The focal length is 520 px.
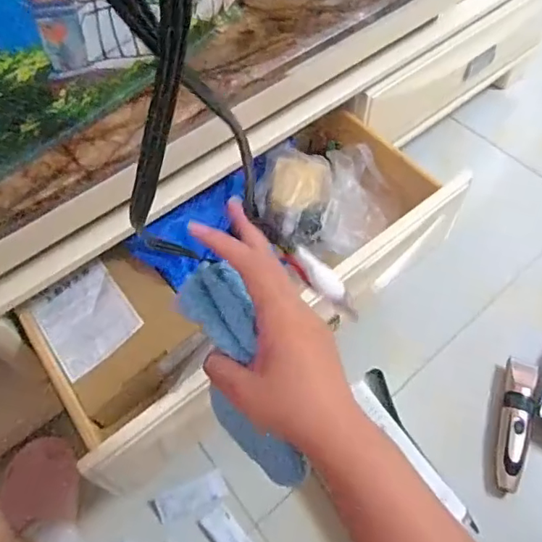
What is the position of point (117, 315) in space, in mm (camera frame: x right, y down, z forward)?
(-183, 49, 633)

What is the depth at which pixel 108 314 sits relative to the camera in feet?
2.09

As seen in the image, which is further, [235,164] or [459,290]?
[459,290]

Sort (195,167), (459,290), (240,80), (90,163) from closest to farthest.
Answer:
(90,163) → (240,80) → (195,167) → (459,290)

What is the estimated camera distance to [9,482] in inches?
28.75

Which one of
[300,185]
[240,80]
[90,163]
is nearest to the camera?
[90,163]

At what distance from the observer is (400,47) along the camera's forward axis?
73.0 cm

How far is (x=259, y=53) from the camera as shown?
0.57 m

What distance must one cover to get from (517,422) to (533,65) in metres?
0.95

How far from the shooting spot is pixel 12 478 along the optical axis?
0.73m

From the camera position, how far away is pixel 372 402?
75.8cm

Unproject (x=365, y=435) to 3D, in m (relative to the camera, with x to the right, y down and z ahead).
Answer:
(0.052, 0.088, 0.310)

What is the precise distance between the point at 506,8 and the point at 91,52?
708 mm

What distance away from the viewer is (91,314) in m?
0.64

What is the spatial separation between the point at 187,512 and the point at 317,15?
0.67 metres

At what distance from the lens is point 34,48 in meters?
0.42

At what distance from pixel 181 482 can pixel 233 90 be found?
20.88 inches

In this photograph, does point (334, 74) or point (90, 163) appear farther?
point (334, 74)

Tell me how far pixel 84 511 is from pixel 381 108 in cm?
69.3

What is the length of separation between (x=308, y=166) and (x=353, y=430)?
0.46 metres

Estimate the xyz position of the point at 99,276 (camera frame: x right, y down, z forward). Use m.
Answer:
(-0.215, 0.003, 0.657)

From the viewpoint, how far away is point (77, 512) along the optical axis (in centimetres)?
72.9

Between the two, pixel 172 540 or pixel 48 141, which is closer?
pixel 48 141
